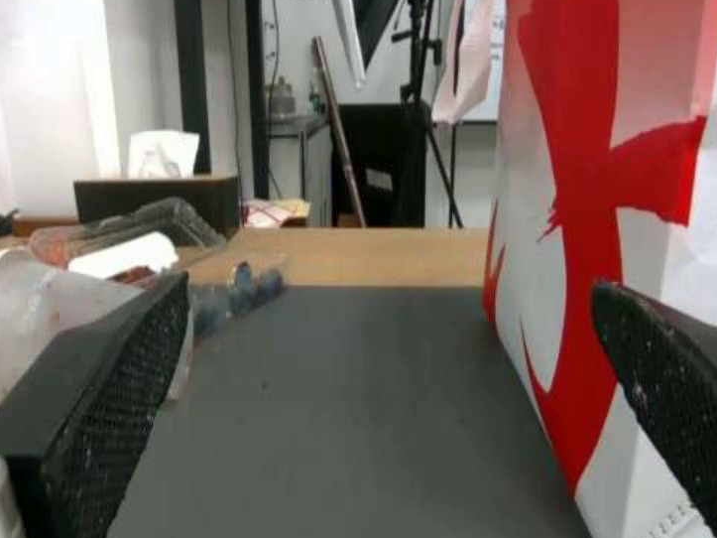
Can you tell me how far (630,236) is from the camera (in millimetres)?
201

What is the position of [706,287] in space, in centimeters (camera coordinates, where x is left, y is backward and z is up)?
(-13.0, -18.2, -0.5)

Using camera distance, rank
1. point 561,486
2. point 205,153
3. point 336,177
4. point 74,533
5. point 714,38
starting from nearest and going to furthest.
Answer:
point 74,533
point 714,38
point 561,486
point 205,153
point 336,177

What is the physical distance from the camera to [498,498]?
10.75 inches

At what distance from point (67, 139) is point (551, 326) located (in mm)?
791

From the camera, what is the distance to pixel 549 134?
263mm

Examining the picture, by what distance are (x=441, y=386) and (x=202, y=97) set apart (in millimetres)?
733

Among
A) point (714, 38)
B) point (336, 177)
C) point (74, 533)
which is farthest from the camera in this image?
point (336, 177)

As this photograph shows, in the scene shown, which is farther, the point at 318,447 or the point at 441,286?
the point at 441,286

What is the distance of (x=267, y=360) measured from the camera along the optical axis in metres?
0.42

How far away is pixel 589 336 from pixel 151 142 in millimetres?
708

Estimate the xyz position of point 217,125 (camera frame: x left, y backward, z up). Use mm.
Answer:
(352, -1190, 268)

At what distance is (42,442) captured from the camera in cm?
6.8

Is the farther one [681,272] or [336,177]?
[336,177]

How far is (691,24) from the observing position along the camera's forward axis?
170 millimetres

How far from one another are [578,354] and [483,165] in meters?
2.66

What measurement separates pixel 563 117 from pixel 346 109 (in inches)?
101.33

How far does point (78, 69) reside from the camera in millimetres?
738

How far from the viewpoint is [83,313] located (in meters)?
0.34

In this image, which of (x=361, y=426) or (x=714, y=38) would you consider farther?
(x=361, y=426)

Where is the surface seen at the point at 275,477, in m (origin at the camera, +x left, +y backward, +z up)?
(0.051, -0.293, -0.096)

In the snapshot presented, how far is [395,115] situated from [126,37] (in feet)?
6.17

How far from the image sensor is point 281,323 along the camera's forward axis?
48.5 cm
